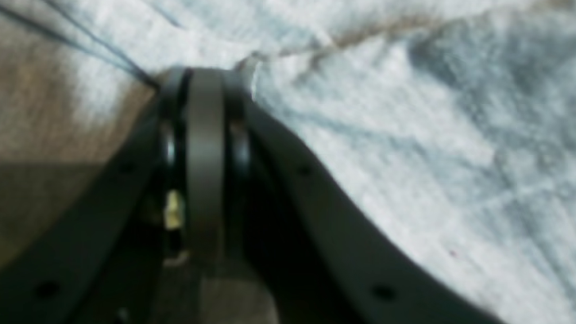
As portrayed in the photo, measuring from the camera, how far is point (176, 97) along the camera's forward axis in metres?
0.096

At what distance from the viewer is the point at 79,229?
0.063 metres

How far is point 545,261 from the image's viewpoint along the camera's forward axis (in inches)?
5.08

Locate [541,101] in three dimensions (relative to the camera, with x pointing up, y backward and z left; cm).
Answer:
(1.6, -12.3, -6.3)

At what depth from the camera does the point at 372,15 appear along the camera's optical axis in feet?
0.412

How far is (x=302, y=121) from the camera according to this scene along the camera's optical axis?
113 millimetres

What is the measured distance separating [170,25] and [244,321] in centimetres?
7.9

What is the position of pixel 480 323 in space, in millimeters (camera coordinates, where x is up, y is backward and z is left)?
(-20, -60, -23)

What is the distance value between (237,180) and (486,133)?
6.9 cm

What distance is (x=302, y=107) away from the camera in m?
0.112

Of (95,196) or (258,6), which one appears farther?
(258,6)

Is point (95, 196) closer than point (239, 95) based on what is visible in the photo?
Yes

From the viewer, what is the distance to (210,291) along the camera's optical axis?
4.32 inches

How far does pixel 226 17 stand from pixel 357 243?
0.074 meters

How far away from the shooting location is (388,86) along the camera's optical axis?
0.376ft

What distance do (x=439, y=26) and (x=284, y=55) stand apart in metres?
0.042

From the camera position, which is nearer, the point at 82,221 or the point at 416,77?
the point at 82,221

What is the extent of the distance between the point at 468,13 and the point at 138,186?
11.0cm

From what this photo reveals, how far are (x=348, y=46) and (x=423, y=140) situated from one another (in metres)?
0.031

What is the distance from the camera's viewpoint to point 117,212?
0.067m

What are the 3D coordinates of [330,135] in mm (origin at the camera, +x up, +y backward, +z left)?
(7, -115, -10)
